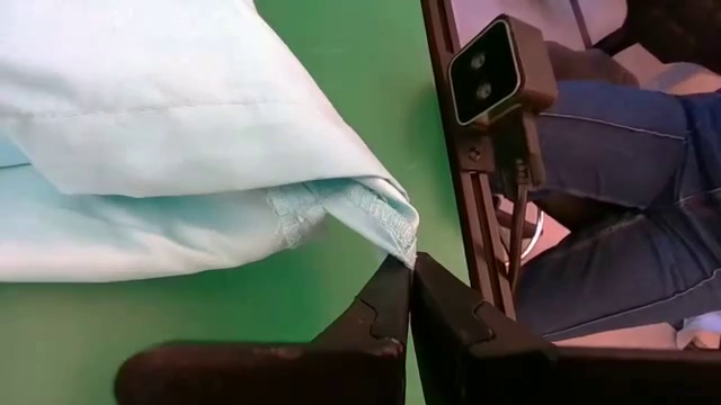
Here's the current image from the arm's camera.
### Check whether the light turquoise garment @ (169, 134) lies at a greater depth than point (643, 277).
no

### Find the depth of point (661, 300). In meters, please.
0.444 m

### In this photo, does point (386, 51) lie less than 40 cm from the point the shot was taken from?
yes

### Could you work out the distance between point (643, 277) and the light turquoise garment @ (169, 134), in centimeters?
54.8 cm

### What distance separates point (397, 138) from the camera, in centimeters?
19.0 cm

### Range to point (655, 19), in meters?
0.625 m

